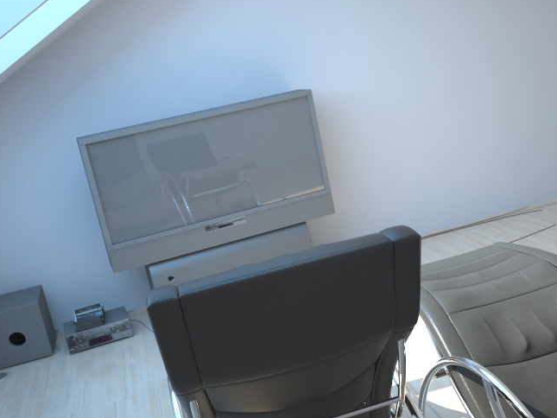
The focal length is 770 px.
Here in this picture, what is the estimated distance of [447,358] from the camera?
106 inches

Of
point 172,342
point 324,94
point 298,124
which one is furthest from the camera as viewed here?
point 324,94

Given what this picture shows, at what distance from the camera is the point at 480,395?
2.68 meters

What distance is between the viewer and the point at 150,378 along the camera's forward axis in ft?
15.5

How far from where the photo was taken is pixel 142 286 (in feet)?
19.8

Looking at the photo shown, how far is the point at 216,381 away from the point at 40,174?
404 centimetres

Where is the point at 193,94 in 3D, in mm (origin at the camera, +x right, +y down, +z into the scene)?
(-644, -866, 5882)

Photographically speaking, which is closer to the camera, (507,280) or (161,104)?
(507,280)

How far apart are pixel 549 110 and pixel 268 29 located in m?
2.54

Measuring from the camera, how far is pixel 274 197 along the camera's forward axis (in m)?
5.69

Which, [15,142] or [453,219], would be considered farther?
[453,219]

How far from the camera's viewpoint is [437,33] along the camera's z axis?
620cm

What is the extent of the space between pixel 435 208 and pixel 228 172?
75.8 inches

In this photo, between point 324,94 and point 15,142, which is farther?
point 324,94

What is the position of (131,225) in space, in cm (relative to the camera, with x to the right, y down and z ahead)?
(-102, 12, 542)

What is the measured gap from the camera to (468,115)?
251 inches

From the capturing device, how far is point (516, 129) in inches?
255

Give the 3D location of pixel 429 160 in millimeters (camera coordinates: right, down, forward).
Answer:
(1267, -409, 6362)

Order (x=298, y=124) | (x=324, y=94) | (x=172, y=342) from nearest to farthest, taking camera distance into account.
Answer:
(x=172, y=342)
(x=298, y=124)
(x=324, y=94)

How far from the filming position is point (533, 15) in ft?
20.8

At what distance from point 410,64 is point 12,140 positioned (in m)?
3.11

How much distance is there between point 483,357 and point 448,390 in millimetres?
1019

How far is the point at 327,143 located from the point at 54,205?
214 cm
